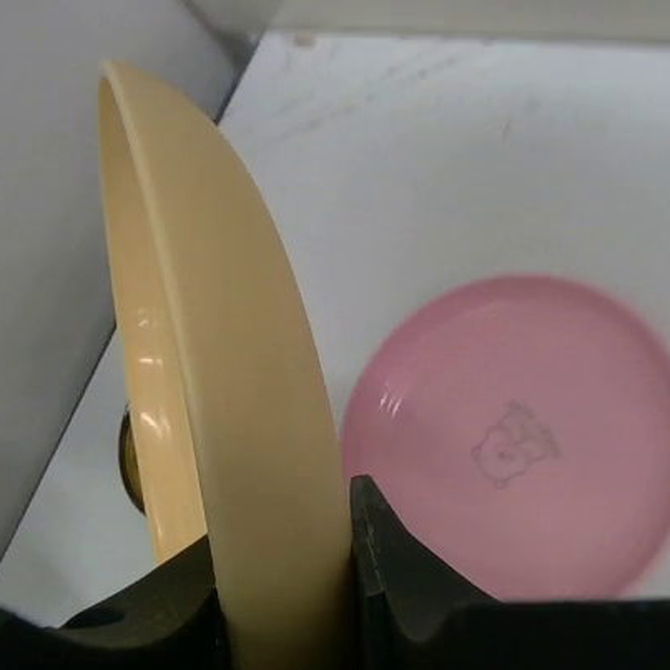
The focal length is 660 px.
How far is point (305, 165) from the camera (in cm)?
52.7
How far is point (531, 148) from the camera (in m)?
0.418
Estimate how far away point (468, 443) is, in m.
0.385
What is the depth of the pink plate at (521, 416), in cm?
37.9
